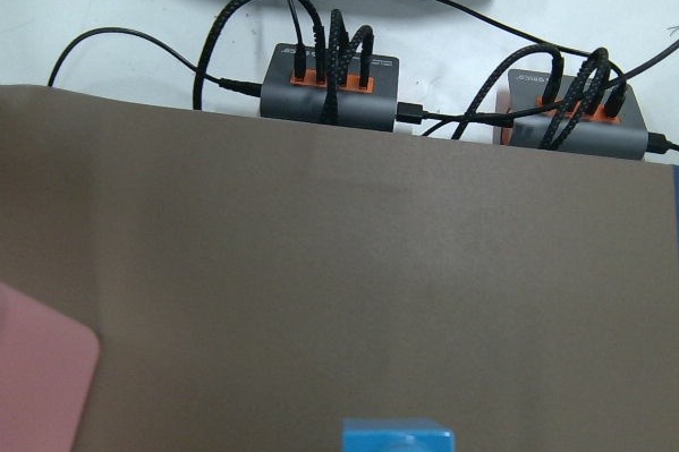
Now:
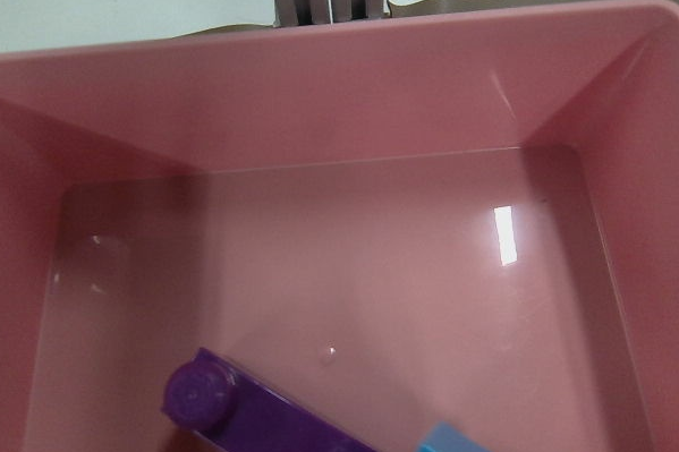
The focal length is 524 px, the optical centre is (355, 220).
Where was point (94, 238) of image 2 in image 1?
out of view
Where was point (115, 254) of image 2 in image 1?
out of view
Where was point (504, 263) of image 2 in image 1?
out of view
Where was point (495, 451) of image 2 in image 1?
out of view
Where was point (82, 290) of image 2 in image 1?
out of view
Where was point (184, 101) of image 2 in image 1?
out of view
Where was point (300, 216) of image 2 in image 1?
out of view
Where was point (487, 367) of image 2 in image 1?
out of view
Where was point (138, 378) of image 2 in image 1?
out of view
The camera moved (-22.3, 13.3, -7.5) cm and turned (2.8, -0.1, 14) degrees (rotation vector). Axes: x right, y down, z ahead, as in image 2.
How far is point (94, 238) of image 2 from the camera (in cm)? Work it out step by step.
In image 1: out of view, so can't triangulate
Depth by eye ≈ 29.5 cm
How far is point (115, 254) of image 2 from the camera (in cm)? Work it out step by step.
In image 1: out of view, so can't triangulate
Depth by eye ≈ 29.0 cm
